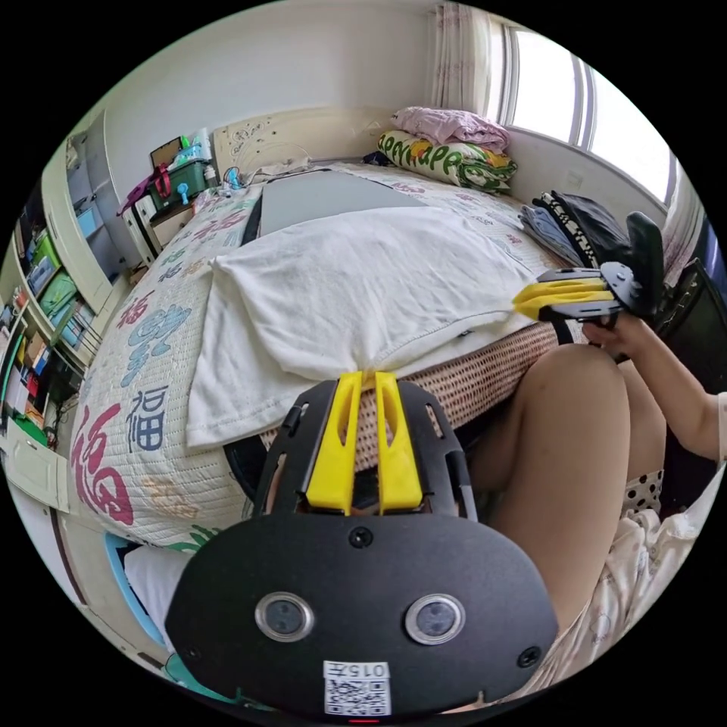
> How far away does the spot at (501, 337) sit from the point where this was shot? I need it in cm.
Approx. 32.0 centimeters.
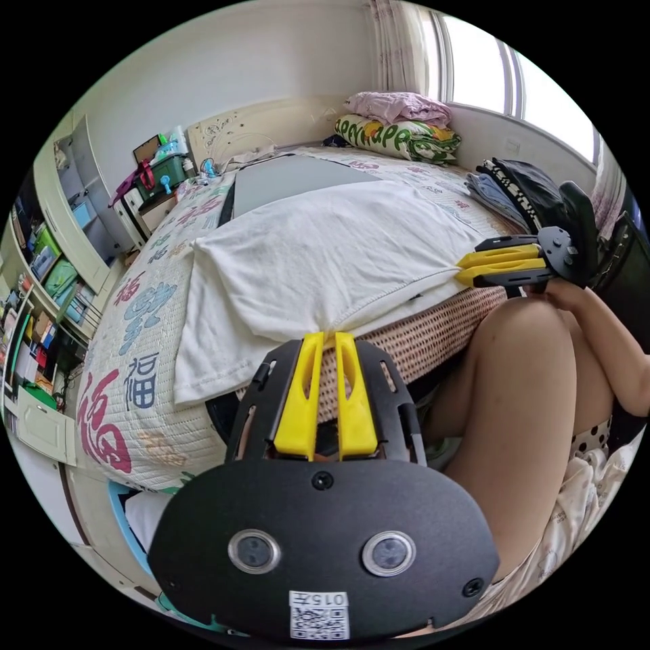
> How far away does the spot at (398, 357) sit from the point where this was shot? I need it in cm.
Approx. 28.7 centimeters.
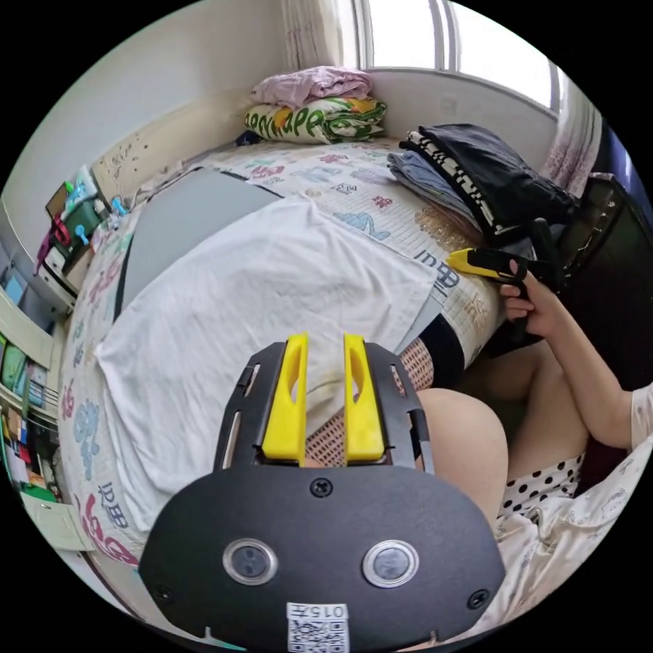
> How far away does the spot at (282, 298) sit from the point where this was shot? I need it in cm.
Approx. 35.5 centimeters.
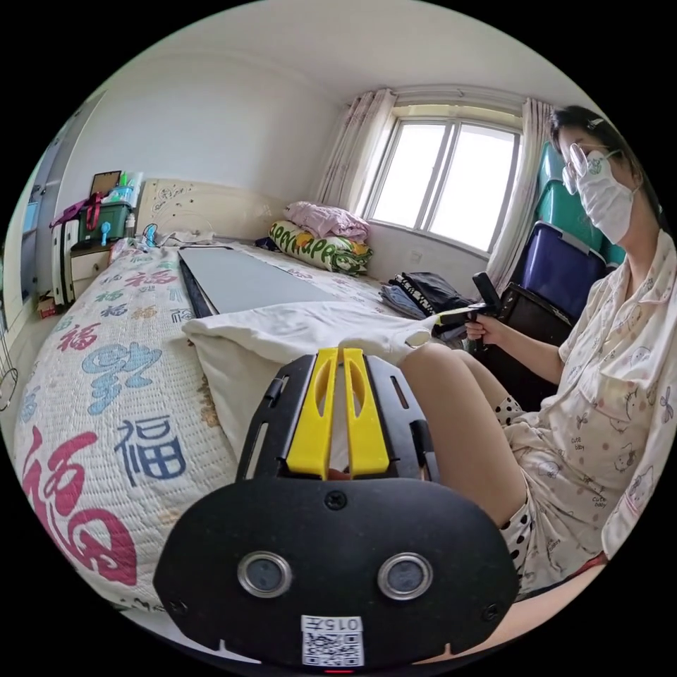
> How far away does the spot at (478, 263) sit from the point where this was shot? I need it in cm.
Approx. 180.7 centimeters.
